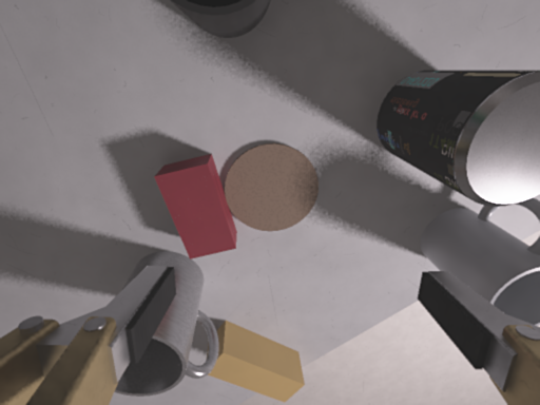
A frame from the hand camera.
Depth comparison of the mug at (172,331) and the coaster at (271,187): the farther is the coaster.
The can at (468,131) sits 5.7 in from the camera.
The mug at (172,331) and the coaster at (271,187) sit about 5.7 in from each other.
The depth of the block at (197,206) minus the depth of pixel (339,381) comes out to -45.3 in.
